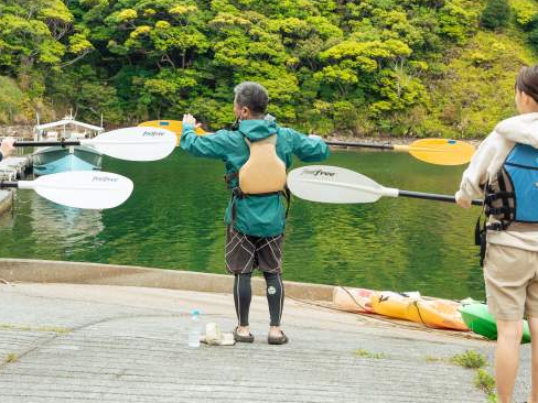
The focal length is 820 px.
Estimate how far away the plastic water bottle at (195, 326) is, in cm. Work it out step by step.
Edges: (196, 308), (194, 348)
Real size ≈ 27.6 cm
Size in pixels = sqrt((196 - 194)^2 + (348 - 308)^2) = 40 px
Depth = focal length * real size / size in pixels = 820 * 27.6 / 40 = 565.8 cm
